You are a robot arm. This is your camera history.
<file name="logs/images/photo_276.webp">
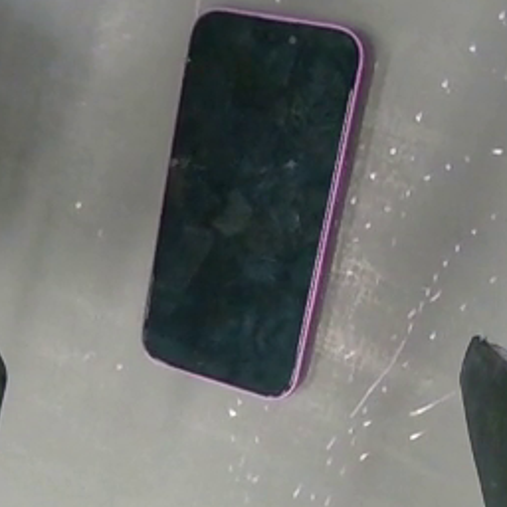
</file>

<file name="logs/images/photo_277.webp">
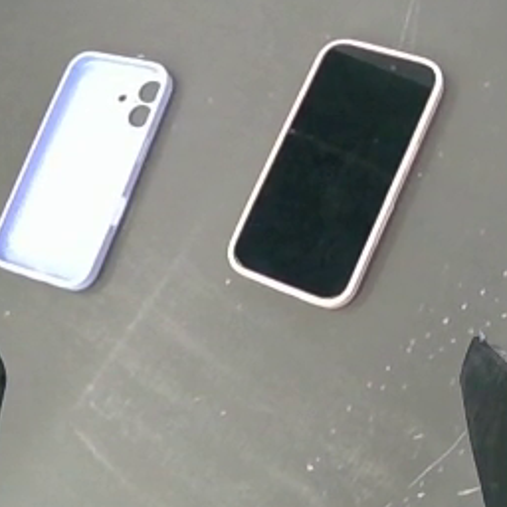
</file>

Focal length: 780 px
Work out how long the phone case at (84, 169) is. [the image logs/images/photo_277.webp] I'd guess 15.6 cm.
